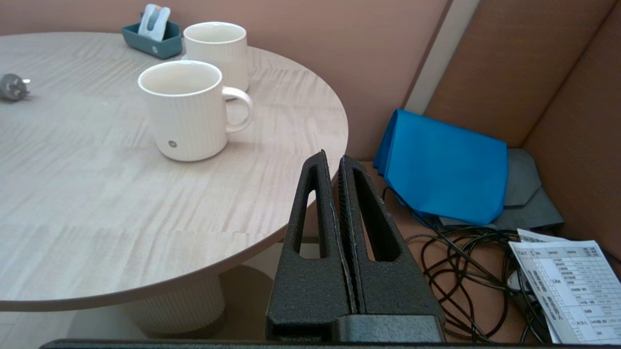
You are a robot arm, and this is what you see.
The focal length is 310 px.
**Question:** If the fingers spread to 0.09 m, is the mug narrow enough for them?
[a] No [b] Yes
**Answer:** a

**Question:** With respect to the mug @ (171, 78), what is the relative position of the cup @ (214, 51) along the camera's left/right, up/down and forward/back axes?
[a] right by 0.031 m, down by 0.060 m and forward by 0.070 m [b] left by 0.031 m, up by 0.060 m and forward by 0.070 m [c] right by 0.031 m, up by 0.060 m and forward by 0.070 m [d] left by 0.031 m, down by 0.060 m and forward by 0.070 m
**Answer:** c

